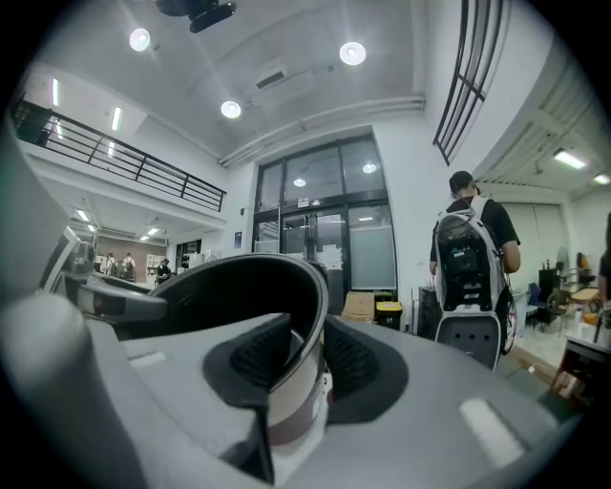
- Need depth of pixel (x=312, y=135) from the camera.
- ~320.6 centimetres
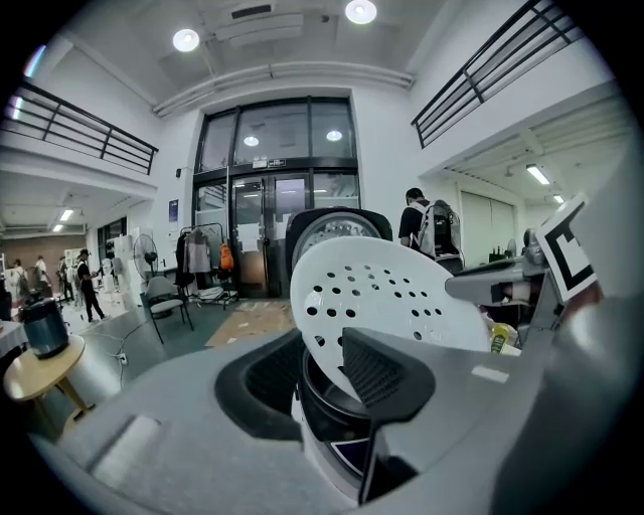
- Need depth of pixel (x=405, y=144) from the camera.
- ~238.2 centimetres
